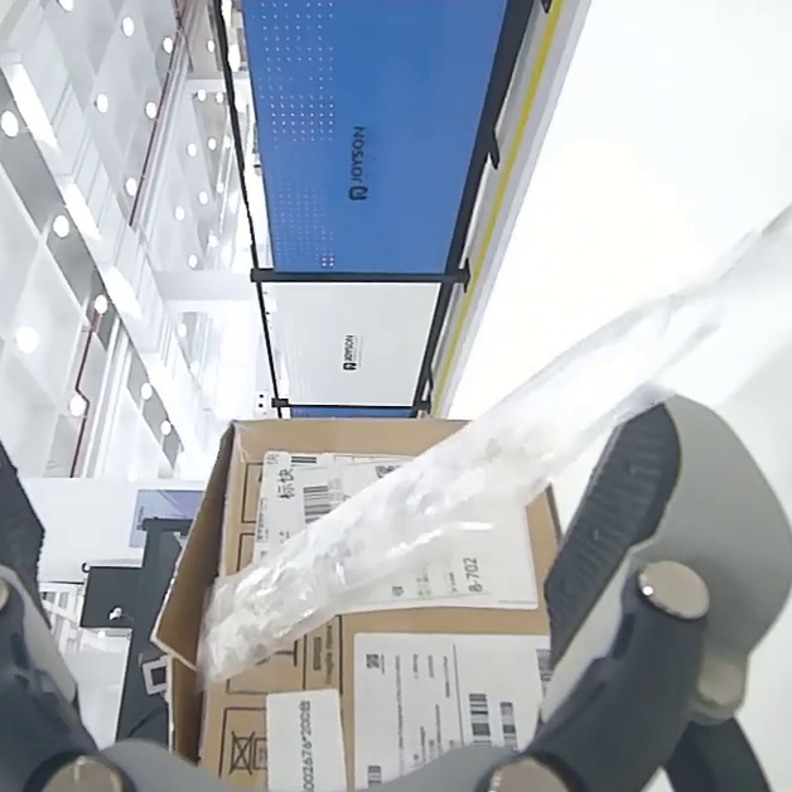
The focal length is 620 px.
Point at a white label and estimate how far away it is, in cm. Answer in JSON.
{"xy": [304, 723], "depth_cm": 24.0}
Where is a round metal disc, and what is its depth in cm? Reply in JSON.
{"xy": [674, 588], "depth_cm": 7.2}
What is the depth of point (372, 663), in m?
0.253
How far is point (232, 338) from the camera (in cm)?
644.8
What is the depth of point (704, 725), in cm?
7.6
